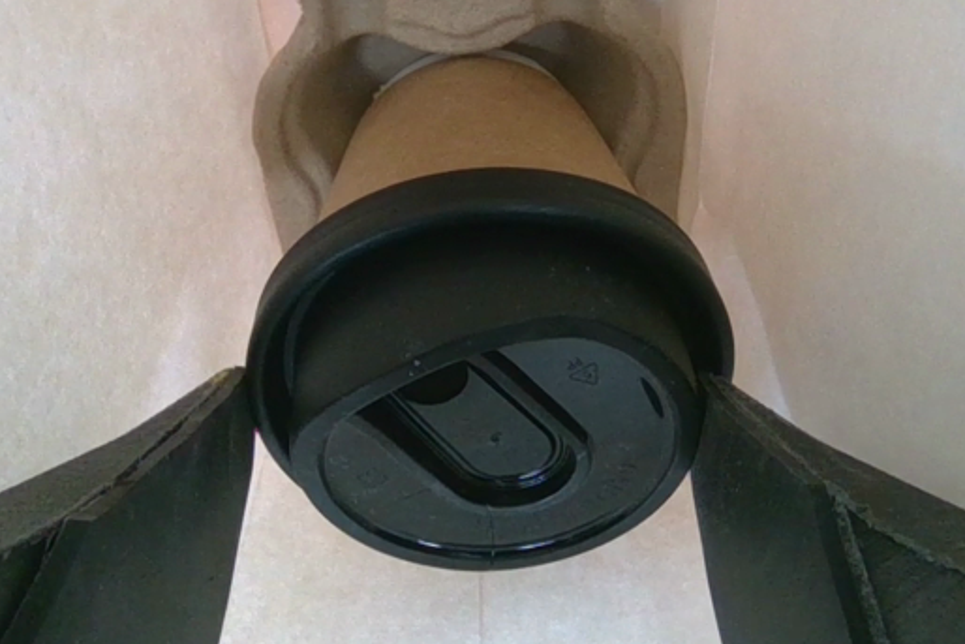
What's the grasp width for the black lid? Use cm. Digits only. 8.1
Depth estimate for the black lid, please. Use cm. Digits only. 11.3
